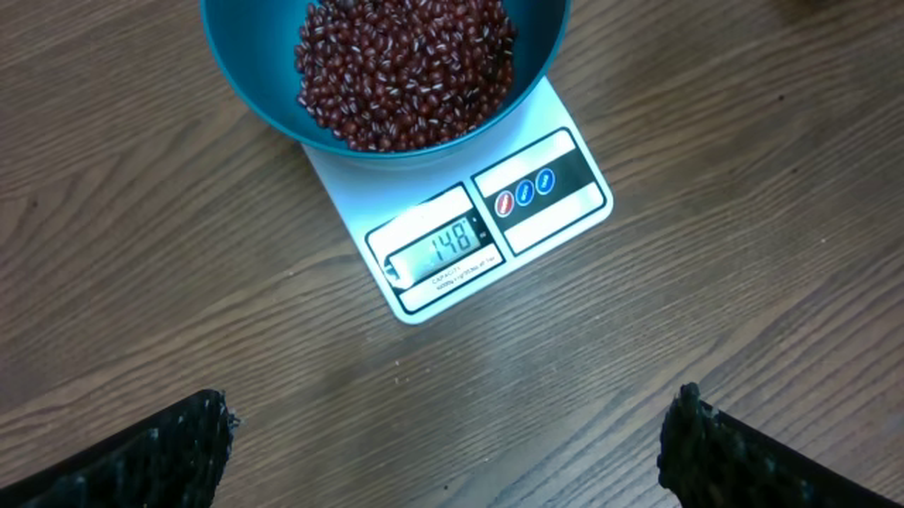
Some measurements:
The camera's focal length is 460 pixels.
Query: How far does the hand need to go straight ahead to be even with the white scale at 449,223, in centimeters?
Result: 18.6 centimeters
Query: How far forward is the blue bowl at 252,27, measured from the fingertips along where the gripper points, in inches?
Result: 7.3 inches
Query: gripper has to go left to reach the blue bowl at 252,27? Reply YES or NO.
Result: YES
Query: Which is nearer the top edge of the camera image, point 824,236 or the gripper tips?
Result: point 824,236
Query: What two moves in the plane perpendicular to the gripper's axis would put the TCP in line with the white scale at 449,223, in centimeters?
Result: 0.2 centimeters left; 3.2 centimeters down
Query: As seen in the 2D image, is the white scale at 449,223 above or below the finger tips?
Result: above
